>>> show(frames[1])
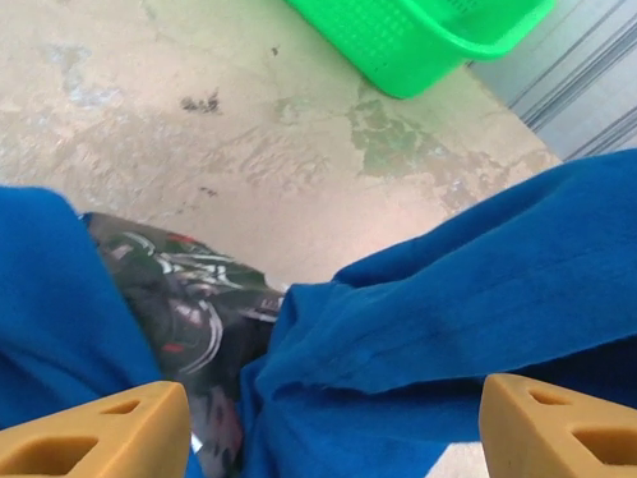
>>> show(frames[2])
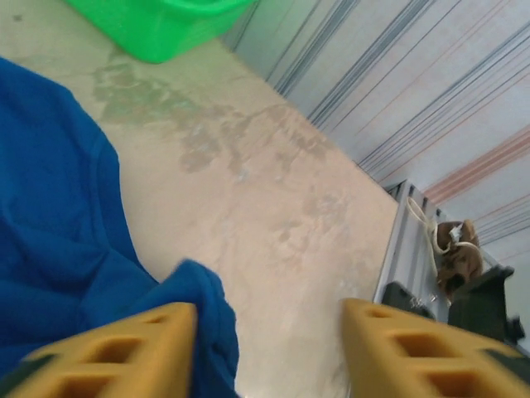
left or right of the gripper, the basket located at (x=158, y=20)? left
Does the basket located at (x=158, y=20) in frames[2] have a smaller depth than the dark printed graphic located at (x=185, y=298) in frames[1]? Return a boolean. False
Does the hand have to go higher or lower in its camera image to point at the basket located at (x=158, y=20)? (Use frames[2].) up
